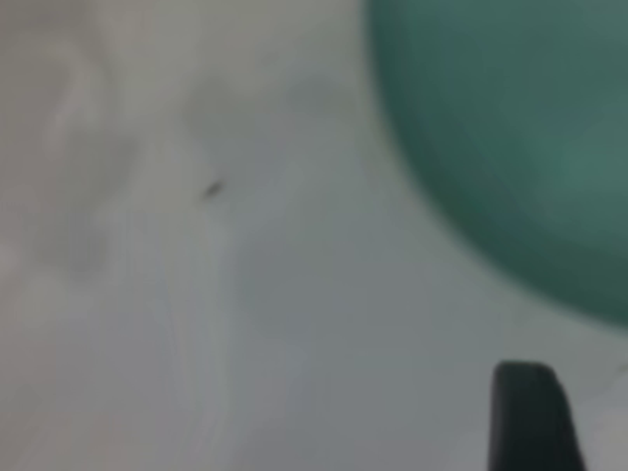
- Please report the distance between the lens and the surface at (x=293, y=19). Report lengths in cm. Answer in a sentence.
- Seen from the camera, the surface at (x=293, y=19) lies at a depth of 35 centimeters.
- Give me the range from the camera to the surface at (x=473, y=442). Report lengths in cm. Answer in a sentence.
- From the lens, the surface at (x=473, y=442) is about 33 centimeters away.
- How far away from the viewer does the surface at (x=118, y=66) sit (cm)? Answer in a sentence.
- Along the camera's viewing axis, the surface at (x=118, y=66) is 39 centimeters out.
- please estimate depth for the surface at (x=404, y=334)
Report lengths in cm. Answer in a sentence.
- From the lens, the surface at (x=404, y=334) is about 34 centimeters away.
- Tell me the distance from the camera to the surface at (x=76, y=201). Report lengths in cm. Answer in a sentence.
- The photo places the surface at (x=76, y=201) at a depth of 40 centimeters.
